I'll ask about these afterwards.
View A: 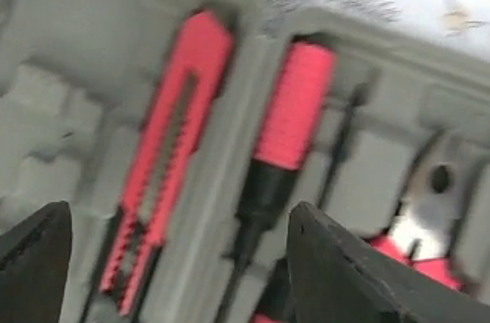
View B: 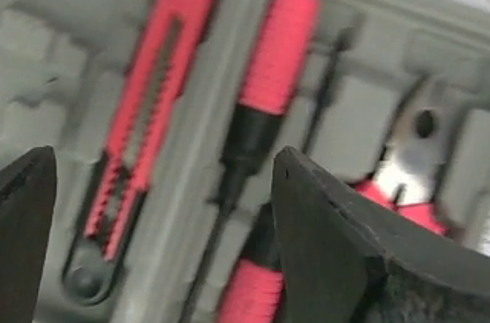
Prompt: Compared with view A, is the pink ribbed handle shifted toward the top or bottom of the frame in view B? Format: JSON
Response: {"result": "top"}

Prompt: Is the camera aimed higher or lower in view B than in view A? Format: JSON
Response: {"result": "lower"}

